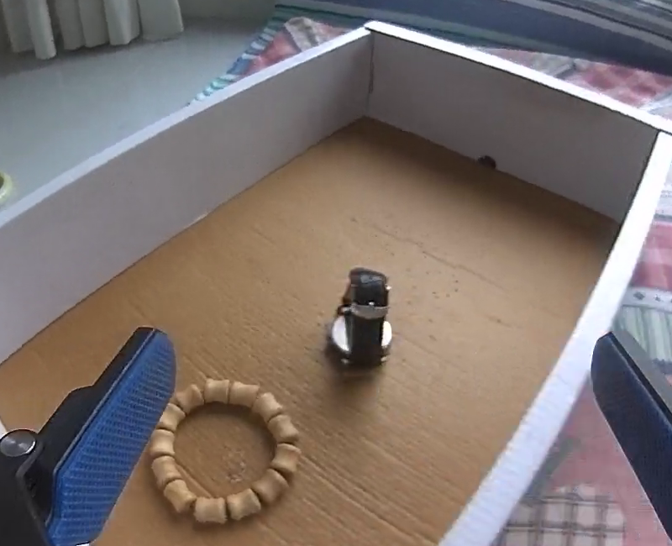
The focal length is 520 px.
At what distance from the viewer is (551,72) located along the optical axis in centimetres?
58.6

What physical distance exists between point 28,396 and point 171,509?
127 mm

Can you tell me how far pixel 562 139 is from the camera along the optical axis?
0.387m

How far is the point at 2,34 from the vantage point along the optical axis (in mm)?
730

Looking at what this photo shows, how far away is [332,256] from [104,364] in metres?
0.180

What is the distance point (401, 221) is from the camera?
0.407 meters

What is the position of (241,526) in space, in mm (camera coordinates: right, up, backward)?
(-50, -133, -245)

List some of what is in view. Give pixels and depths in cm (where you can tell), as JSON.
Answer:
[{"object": "beige bead bracelet", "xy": [223, 452]}, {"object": "black watch", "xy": [362, 322], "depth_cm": 27.7}, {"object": "white box", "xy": [217, 154], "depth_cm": 38.7}, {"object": "striped cushion", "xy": [553, 2], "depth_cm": 58.7}]

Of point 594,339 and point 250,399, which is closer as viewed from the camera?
point 594,339

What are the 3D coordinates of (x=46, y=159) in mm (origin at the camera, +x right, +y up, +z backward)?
(-319, 111, -495)

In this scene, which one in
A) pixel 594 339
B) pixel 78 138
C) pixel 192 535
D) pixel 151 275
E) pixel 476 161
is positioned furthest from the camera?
pixel 78 138

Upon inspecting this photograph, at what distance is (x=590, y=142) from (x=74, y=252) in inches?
15.66

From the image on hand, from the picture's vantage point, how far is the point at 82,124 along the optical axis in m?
0.543

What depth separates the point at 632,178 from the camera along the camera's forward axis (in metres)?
0.363

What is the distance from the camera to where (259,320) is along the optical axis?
34.0cm

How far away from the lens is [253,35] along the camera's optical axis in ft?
2.325

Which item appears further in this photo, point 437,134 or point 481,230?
point 437,134

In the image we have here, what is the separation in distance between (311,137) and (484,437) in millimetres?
313
